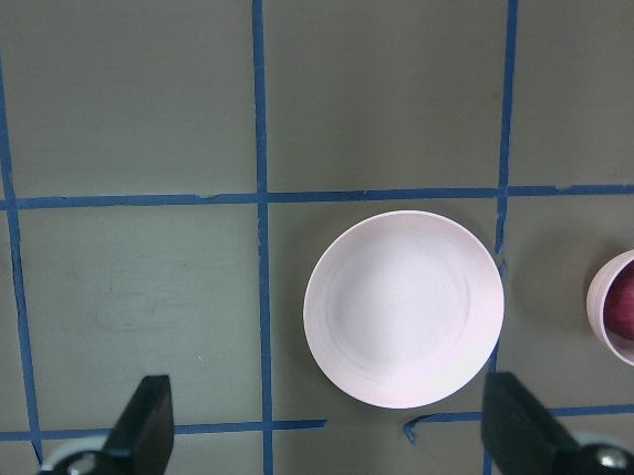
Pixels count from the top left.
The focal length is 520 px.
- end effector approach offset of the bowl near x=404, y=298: 0.357 meters
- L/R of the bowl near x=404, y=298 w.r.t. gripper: right
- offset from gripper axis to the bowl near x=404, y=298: right by 0.097 meters / down by 0.074 meters
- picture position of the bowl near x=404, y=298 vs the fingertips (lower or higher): higher
